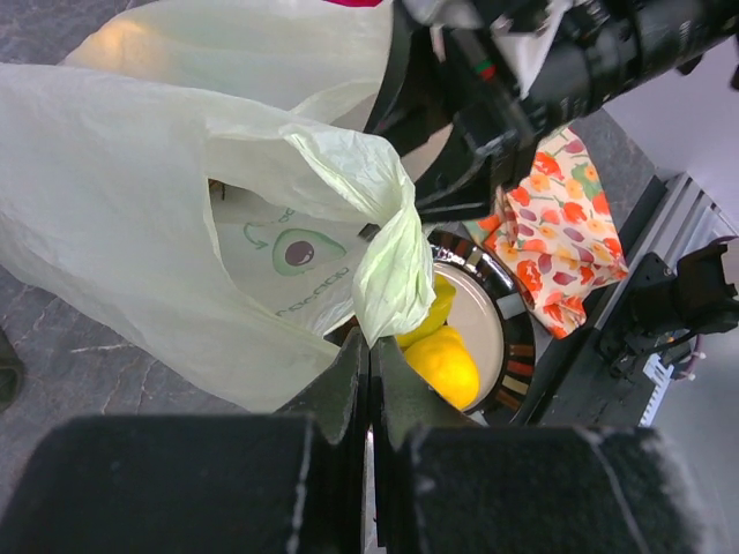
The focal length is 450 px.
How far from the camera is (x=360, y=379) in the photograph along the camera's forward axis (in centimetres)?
10.2

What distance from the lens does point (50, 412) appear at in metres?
0.336

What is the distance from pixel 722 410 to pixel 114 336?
73.8 cm

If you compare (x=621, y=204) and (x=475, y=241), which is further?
(x=621, y=204)

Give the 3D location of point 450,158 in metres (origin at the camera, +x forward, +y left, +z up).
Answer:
(0.205, -0.034, 0.055)

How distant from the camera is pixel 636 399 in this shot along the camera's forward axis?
0.551 meters

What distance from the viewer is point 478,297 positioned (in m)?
0.497

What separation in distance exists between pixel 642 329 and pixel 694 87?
37.4cm

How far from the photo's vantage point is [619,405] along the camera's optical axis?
0.538 metres

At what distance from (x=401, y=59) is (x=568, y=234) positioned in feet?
1.326

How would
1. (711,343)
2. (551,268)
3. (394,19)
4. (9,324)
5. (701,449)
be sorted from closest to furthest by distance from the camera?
(394,19) < (9,324) < (551,268) < (701,449) < (711,343)

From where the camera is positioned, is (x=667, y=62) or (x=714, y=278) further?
(x=714, y=278)

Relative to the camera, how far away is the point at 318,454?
0.041 meters

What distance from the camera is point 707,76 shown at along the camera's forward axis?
2.083ft

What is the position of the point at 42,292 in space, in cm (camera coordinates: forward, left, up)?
(35.7, 26.6, -1.1)

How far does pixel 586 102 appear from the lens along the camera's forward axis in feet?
0.686

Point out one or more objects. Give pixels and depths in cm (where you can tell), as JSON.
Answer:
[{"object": "yellow lemon", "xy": [445, 365], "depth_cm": 39.1}, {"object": "bag", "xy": [393, 277]}, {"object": "orange-flowered cloth", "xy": [560, 231], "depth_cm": 54.0}]

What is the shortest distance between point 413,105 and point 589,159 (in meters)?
0.456
